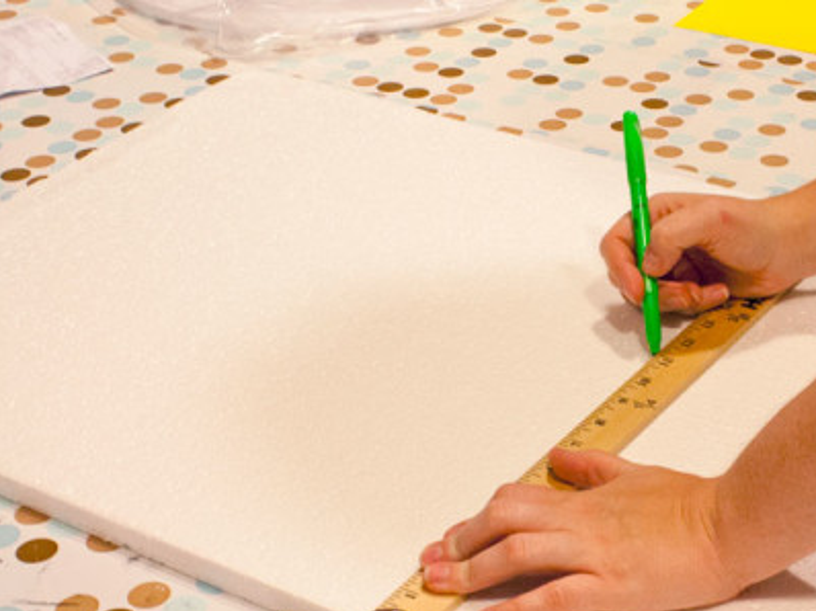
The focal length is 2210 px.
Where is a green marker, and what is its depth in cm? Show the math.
Pixel: (642, 228)
Opposite edges: (630, 113), (655, 353)
Span in the image = √((655 - 630)² + (353 - 113)²) = 241 px
True span ≈ 15.4 cm
Depth = focal length × true span / span in the image = 2210 × 15.4 / 241 = 141.2 cm
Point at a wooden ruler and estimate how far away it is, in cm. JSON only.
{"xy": [673, 368], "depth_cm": 138.0}
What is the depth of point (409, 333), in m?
1.401
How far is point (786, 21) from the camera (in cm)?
183.3
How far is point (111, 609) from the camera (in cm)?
120.9
